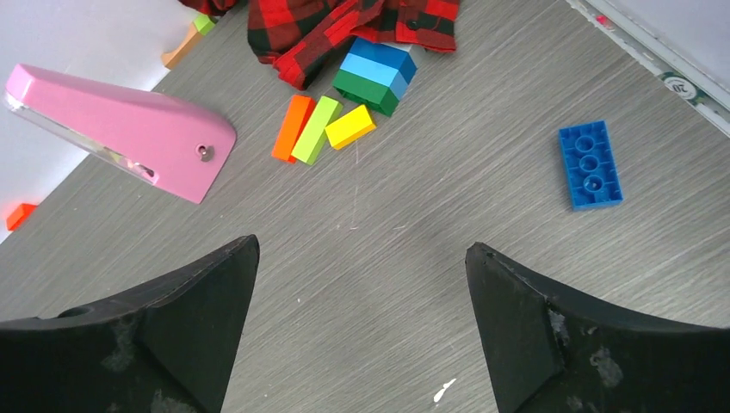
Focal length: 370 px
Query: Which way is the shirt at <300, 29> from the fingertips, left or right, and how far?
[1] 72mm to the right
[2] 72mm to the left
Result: [2]
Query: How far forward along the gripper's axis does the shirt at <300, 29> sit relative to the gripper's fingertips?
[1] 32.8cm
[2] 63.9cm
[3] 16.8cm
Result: [1]
